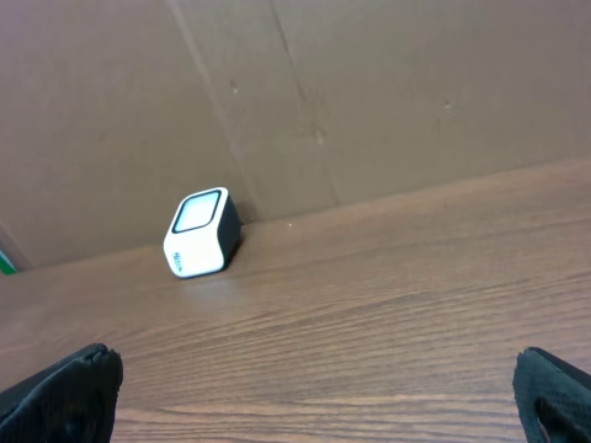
(1) how far away is the point at [185, 324] from the camera in this shot
Options: 49.6 cm | 102.5 cm
Solution: 49.6 cm
(2) Estimate the depth separation of the point at [373, 67] relative to the point at [584, 393].
Options: 47.3 cm | 24.8 cm | 90.4 cm | 172.6 cm
Solution: 47.3 cm
(3) For the point at [90, 180] and the point at [228, 271], whose distance to the camera is larger?
Options: the point at [90, 180] | the point at [228, 271]
Solution: the point at [90, 180]
(4) How far from the point at [584, 393] is the point at [398, 53]?
Options: 53.1 cm | 27.3 cm | 14.1 cm
Solution: 53.1 cm
(5) If I'm looking through this camera, how far away is the point at [398, 53]?
Options: 13.9 cm | 26.9 cm | 7.1 cm | 52.4 cm
Solution: 52.4 cm
(6) What is the depth value of the point at [506, 67]?
Options: 17.1 cm | 49.5 cm | 24.4 cm | 34.7 cm
Solution: 49.5 cm
